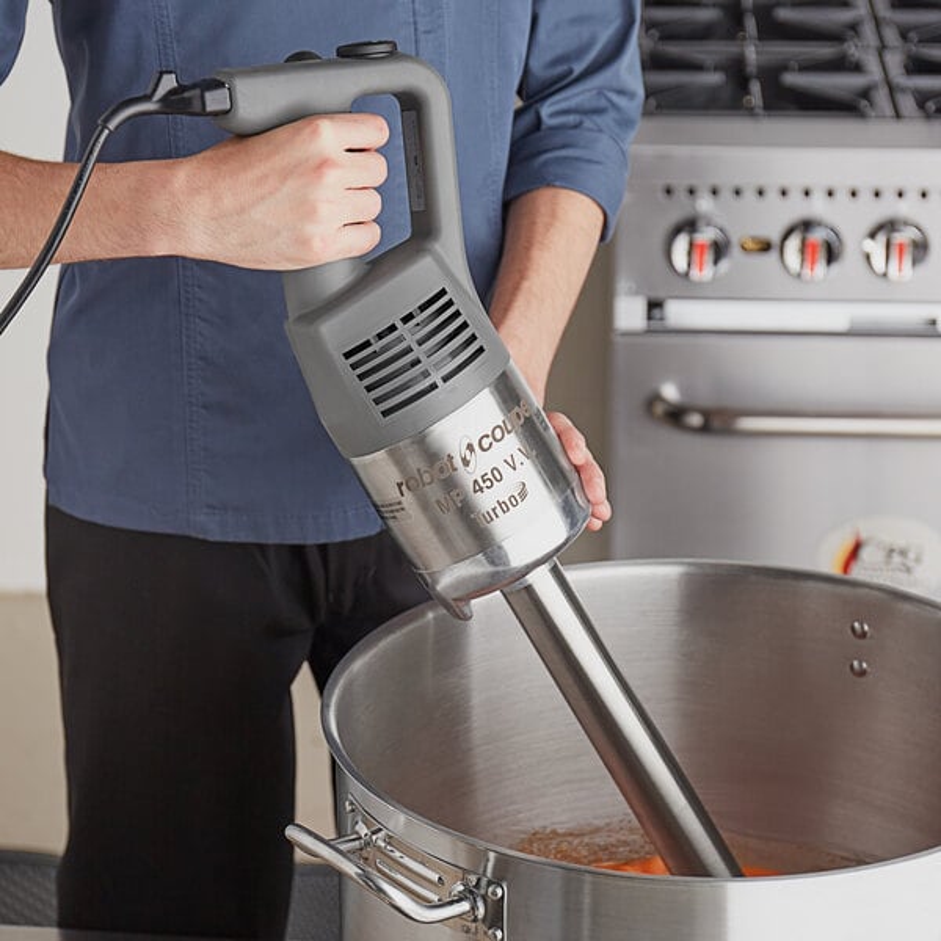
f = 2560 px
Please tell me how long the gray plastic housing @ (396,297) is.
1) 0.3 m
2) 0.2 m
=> 1) 0.3 m
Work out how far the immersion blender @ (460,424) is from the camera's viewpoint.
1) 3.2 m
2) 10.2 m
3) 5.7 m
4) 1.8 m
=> 4) 1.8 m
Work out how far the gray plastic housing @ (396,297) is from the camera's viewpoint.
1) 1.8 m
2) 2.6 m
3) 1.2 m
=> 1) 1.8 m
